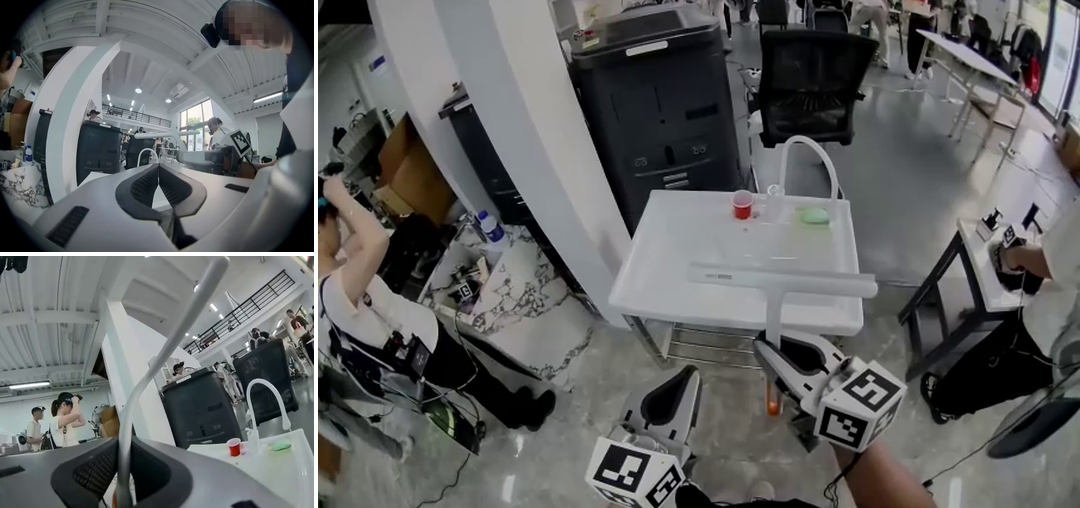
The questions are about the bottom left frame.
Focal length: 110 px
> Depth of the handle located at (125,447) from the viewer? I need it in cm. A rough figure will do. Don't use digits.
nine centimetres
> What depth does the camera see pixel (195,439) at? I need it in cm. A rough figure will do. Don't use digits.
ninety centimetres
> How far from the camera would you say pixel (57,314) is? I need it in cm. A rough figure will do. Don't use digits.
one hundred six centimetres
> What's the camera depth reading for pixel (160,290)? I need it in cm. A rough figure will do. Don't use digits.
four hundred twenty-five centimetres
